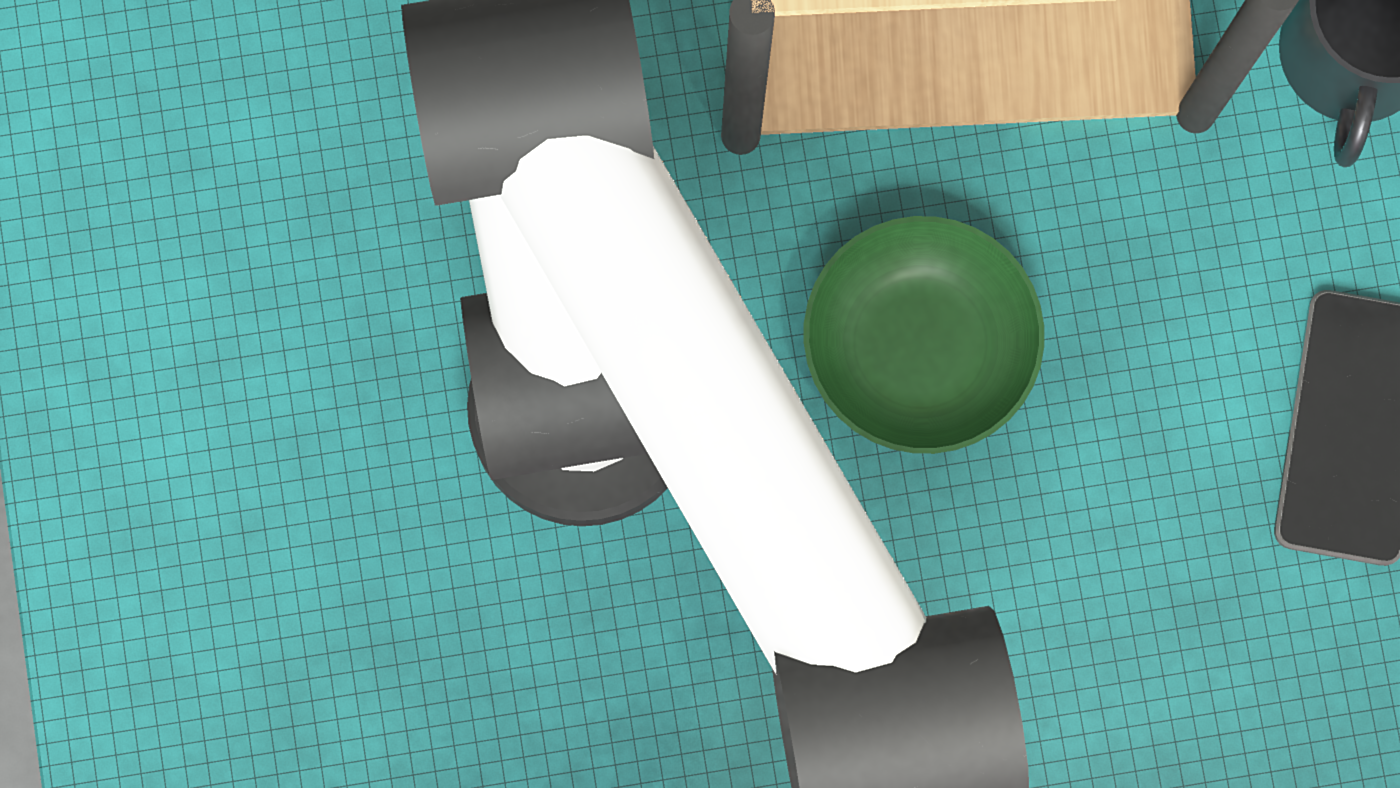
### the depth at the bowl @ 924,334?
A) 1.10 m
B) 1.78 m
B

### How far off is the mug @ 1335,80 from whoever took this picture?
A) 3.70 m
B) 1.74 m
B

### Compare pixel 816,571 with pixel 277,376: which one is closer to the camera?
A) pixel 277,376
B) pixel 816,571
B

### Can you tell how far pixel 487,22 is from the camera?
A) 0.87 m
B) 1.45 m
B

### Where along the depth axis is the phone @ 1345,434, counting from the camera?
A) 0.81 m
B) 1.19 m
C) 1.77 m
C

### Say the depth of pixel 1360,465.
A) 1.13 m
B) 1.77 m
B

### How far would I have to move to get from the mug @ 1335,80 to pixel 1360,465 in a straight line?
A) 0.21 m
B) 0.11 m
A

### For this image, determine the depth of pixel 513,209.
A) 0.73 m
B) 1.48 m
C) 0.37 m
B

